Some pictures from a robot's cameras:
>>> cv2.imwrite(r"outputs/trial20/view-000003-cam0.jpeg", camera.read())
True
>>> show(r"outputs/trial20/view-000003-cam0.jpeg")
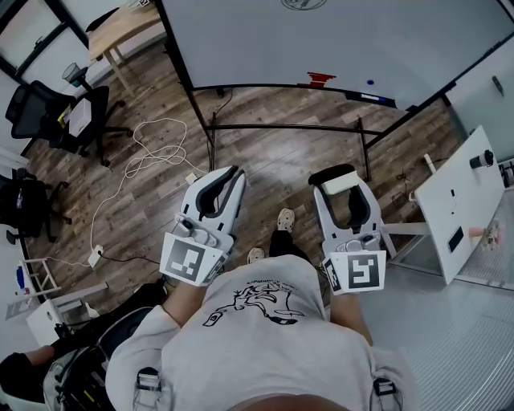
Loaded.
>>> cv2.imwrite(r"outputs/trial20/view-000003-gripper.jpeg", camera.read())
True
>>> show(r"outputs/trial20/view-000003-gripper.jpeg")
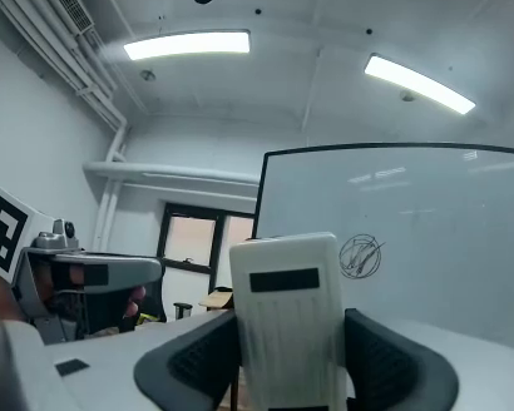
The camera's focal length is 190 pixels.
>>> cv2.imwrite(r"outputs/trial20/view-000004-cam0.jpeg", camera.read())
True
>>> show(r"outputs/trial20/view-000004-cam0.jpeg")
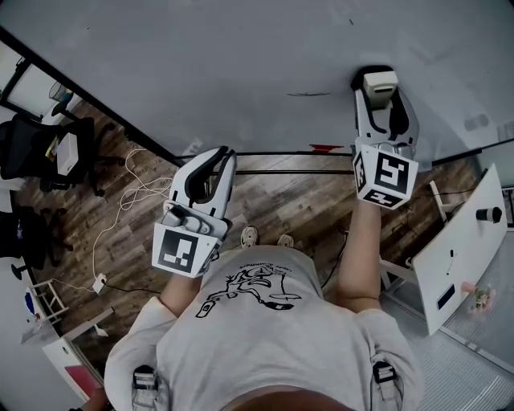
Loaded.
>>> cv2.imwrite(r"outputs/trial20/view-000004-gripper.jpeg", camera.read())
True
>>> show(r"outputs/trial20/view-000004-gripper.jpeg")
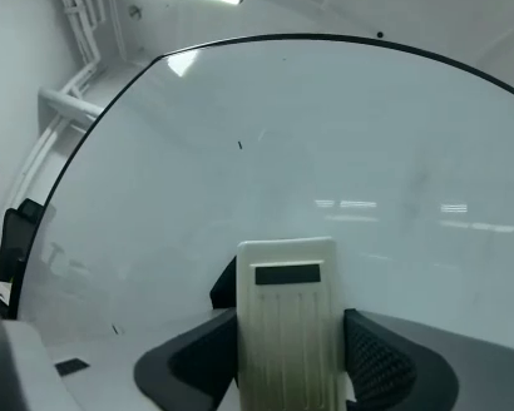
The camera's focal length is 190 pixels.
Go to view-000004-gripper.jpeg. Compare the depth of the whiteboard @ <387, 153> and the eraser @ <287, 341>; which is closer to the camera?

eraser

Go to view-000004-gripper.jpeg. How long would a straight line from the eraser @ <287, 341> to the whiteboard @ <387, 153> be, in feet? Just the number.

0.5

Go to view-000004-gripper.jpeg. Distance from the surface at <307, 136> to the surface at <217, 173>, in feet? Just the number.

0.3

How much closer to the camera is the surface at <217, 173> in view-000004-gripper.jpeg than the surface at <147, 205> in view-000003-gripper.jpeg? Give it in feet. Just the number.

8.2

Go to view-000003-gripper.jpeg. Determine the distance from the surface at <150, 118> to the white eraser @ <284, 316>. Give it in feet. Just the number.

11.7

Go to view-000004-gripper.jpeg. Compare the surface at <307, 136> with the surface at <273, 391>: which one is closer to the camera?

surface at <273, 391>

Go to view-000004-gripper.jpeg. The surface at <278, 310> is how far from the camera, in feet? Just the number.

0.3

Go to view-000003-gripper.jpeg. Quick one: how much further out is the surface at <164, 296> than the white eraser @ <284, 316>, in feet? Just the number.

8.2

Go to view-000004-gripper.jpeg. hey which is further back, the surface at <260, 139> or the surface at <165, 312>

surface at <260, 139>

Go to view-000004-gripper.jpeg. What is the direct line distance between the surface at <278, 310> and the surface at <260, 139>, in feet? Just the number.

0.5

